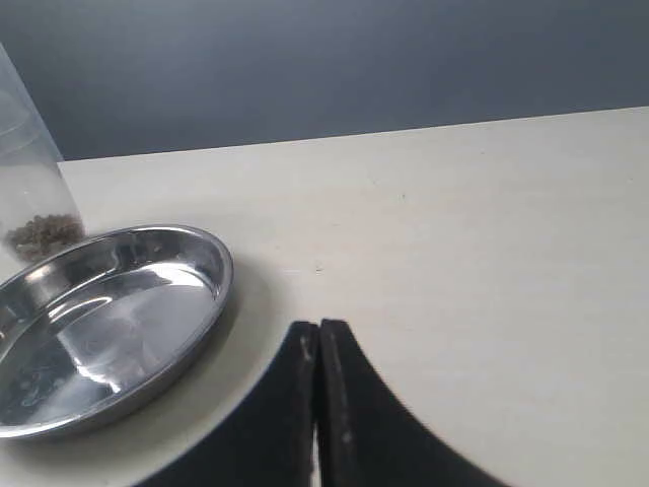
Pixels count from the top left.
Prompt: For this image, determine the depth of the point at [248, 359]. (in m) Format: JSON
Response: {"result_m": 0.351}

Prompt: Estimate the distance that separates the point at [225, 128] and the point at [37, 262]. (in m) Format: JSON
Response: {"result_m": 0.540}

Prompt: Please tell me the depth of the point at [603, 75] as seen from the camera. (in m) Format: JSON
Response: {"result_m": 0.722}

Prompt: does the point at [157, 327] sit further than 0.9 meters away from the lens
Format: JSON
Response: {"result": false}

